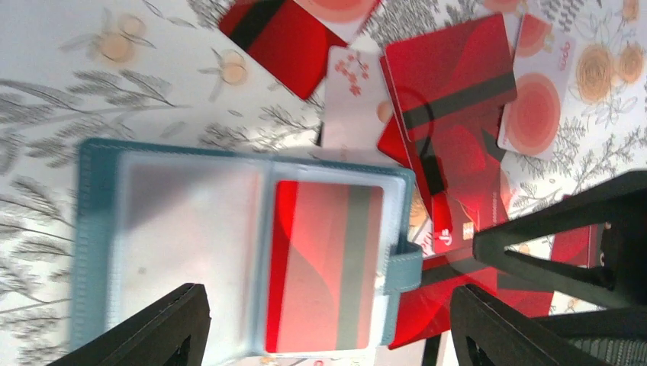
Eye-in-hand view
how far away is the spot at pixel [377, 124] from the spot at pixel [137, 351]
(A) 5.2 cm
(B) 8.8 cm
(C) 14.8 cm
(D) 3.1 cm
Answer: C
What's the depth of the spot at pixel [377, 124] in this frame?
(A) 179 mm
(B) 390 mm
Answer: A
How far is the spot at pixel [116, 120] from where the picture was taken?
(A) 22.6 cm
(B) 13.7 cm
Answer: B
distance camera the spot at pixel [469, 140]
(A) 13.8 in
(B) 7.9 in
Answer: B
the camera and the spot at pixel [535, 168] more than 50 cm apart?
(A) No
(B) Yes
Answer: A
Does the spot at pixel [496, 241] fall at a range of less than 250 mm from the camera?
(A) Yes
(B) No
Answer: A
